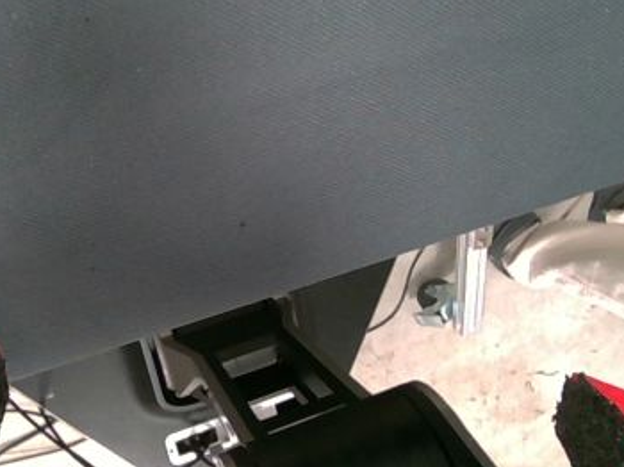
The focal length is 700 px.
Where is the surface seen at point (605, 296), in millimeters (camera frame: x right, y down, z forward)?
(542, 117, 1373)

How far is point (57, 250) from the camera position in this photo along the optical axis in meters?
0.175

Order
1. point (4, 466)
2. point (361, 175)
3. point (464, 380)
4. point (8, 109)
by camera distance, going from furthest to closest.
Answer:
point (464, 380)
point (4, 466)
point (361, 175)
point (8, 109)

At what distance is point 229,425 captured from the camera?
24.48 inches

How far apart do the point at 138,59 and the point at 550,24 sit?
12.2 cm

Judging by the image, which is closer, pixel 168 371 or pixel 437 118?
pixel 437 118

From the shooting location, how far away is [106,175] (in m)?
0.172

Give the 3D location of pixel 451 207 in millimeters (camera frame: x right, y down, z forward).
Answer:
(43, -8, 225)

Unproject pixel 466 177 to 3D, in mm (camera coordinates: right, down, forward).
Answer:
(47, -17, 222)

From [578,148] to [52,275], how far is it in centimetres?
16.9

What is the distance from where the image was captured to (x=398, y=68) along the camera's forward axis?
19.5 cm

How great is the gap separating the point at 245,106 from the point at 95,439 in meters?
0.848

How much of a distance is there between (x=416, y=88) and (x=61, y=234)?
0.348 ft

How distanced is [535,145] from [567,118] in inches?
0.52

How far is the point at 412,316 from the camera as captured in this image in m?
1.523

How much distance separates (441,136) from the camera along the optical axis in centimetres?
21.1

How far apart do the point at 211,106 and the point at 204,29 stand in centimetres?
2.0

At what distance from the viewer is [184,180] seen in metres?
0.182

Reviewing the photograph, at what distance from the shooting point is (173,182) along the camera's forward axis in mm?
181

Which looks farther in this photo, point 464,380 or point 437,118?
point 464,380

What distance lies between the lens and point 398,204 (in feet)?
0.707

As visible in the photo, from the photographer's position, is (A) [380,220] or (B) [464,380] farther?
(B) [464,380]

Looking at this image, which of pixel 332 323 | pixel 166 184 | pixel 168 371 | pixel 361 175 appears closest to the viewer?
pixel 166 184
